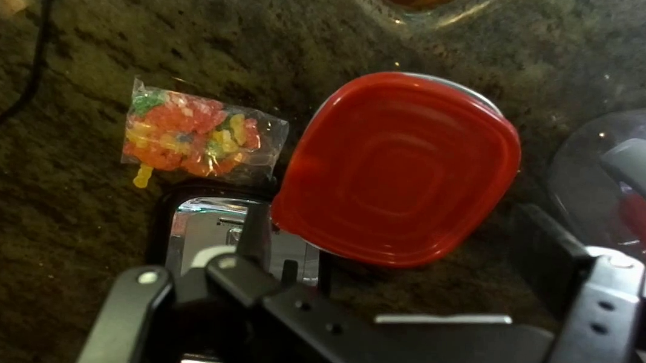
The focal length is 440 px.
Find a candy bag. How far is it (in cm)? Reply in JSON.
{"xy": [189, 134], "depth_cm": 38.3}
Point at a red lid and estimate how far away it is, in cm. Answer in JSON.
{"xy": [403, 168], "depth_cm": 32.3}
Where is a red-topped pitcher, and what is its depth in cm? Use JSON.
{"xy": [597, 179], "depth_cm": 42.7}
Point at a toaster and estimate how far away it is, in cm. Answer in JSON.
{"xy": [210, 220], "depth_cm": 38.3}
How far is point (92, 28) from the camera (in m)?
0.35
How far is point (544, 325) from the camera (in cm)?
58.7
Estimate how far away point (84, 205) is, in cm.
45.1
